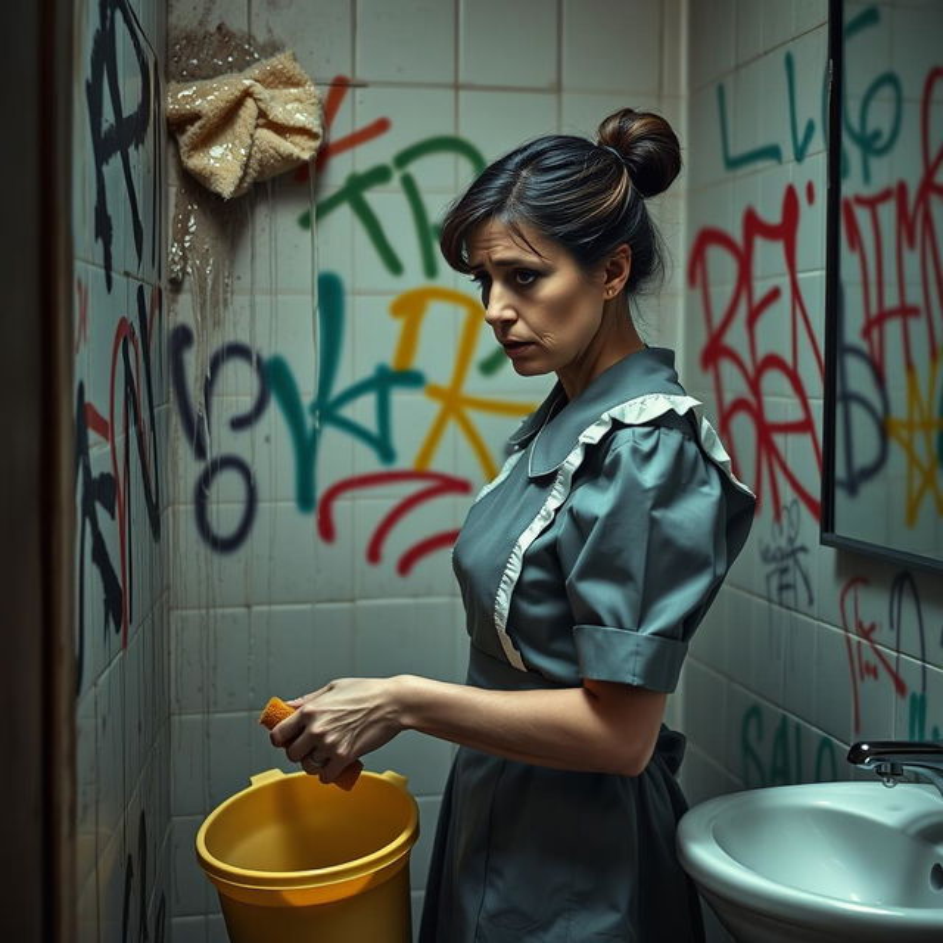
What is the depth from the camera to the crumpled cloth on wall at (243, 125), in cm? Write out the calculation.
Edges: (177, 148), (322, 107)
Actual span across the line of sight ≈ 25.2 cm
Span in pixels = √((322 − 177)² + (148 − 107)²) = 151 px
Focal length ≈ 1070 px
Distance from the camera = focal length × actual span / span in pixels = 1070 × 25.2 / 151 = 178.6 cm
